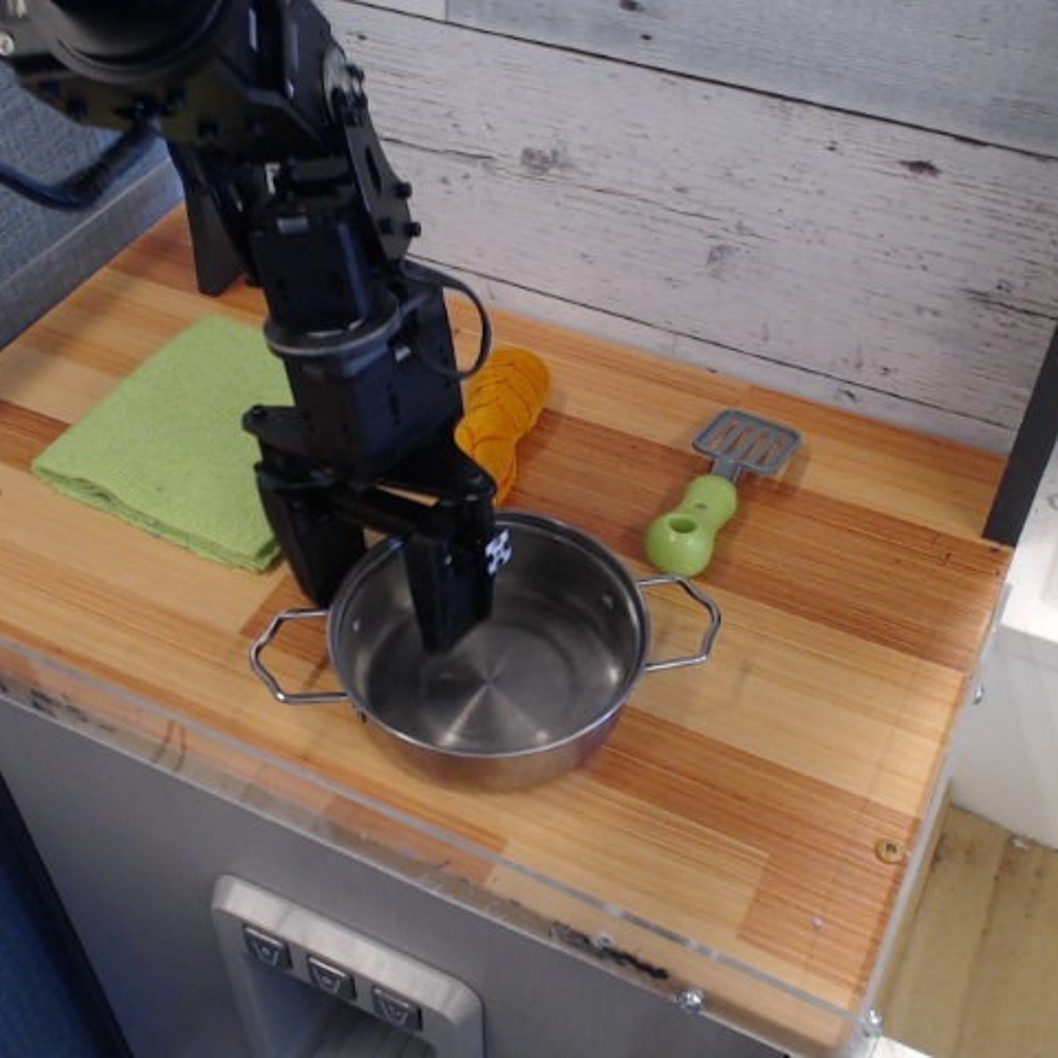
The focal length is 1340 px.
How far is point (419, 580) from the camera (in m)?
0.407
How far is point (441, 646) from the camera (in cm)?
42.2
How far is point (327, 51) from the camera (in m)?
0.339
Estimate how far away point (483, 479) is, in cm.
38.8
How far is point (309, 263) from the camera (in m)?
0.368
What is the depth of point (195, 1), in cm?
26.7
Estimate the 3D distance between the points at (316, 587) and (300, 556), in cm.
1.5
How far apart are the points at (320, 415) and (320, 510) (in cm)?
5.5
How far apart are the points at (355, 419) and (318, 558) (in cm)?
7.7
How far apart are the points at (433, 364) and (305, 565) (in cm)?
8.6
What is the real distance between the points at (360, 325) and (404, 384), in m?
0.030
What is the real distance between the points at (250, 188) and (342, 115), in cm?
5.3
